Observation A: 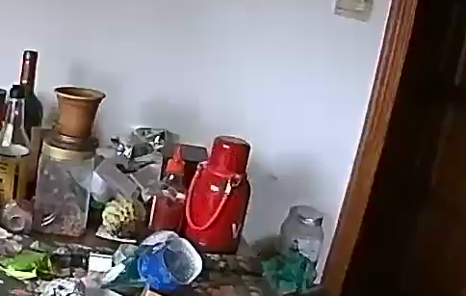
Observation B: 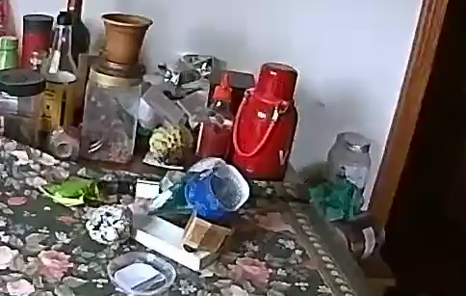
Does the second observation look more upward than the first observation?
no

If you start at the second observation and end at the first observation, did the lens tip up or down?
up

